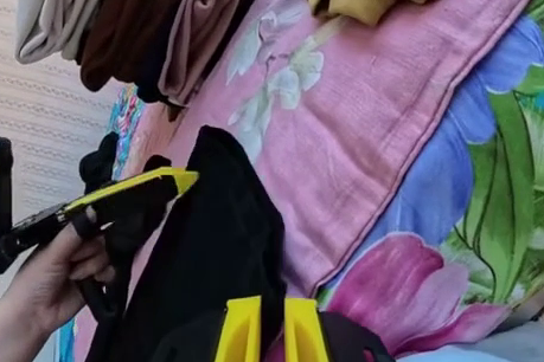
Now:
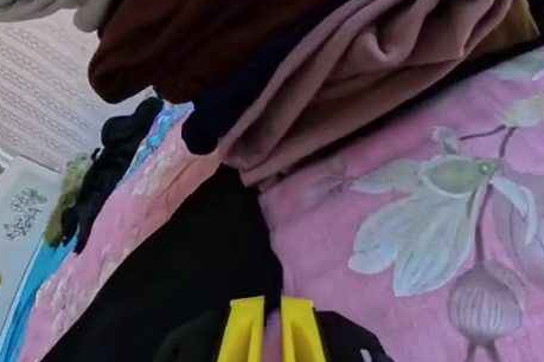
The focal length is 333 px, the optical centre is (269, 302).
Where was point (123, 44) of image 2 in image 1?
[96, 54]
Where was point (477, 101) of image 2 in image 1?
[260, 2]
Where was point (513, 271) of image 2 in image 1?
[272, 37]
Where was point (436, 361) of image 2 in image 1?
[257, 79]
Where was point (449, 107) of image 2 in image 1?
[251, 12]
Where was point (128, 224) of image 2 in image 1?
hidden
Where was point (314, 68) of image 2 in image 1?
[184, 28]
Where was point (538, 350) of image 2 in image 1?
[282, 45]
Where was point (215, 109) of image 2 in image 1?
[149, 71]
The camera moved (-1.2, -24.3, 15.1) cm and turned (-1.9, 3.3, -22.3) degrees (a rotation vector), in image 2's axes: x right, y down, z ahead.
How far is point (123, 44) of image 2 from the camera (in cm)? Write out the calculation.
In image 1: (96, 54)
Lens distortion: too large to triangulate
Depth by eye ≈ 16.9 cm
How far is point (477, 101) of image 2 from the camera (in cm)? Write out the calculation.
In image 1: (260, 2)
Lens distortion: too large to triangulate
Depth by eye ≈ 16.1 cm
